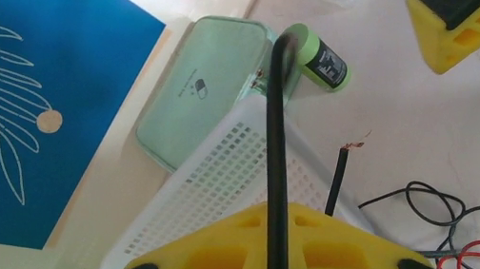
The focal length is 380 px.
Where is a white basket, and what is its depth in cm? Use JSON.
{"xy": [221, 181], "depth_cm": 50.8}
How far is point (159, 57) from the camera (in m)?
0.67
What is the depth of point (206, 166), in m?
0.49
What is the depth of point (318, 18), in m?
0.61
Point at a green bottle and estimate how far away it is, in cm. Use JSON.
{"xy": [319, 62], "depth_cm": 47.3}
